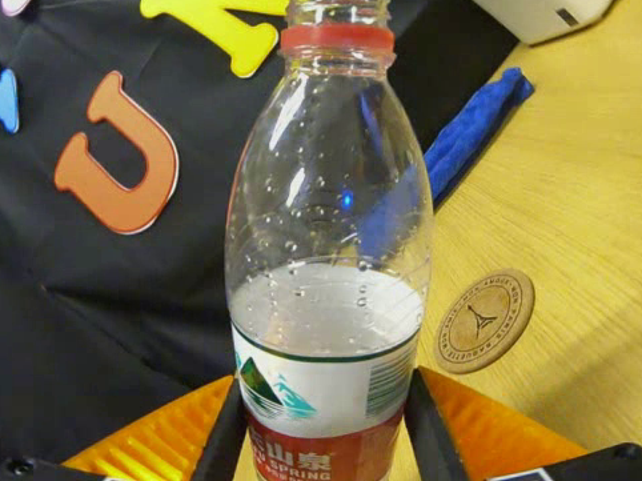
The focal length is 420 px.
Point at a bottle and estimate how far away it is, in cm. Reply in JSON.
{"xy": [328, 217], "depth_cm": 9.7}
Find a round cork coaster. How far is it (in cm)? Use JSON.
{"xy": [482, 328], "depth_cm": 27.8}
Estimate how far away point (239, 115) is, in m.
0.64
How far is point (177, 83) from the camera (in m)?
0.64
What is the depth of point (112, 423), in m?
0.64
